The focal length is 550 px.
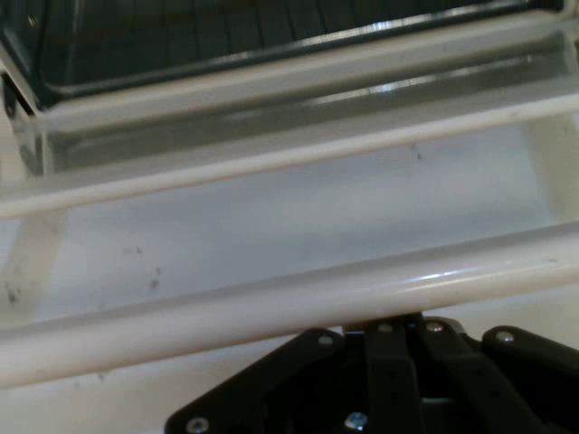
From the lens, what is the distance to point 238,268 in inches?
14.06

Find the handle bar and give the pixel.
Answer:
[271,304]

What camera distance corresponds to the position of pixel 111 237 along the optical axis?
1.269ft

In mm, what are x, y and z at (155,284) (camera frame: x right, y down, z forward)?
(-89, 45, 360)

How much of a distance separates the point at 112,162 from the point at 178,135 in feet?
0.169

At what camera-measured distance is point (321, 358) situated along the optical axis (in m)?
0.124

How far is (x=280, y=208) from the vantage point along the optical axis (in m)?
0.381

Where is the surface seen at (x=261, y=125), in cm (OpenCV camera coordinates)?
(-2.1, -6.7, 40.3)

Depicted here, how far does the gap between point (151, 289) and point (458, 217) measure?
0.205 m

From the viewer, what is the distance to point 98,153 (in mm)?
407

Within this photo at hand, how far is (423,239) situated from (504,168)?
7.9 centimetres

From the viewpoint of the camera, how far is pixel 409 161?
0.387 meters

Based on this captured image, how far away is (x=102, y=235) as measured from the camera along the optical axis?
38.9cm

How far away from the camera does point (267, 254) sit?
0.361 m

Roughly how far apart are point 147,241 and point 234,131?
102 mm
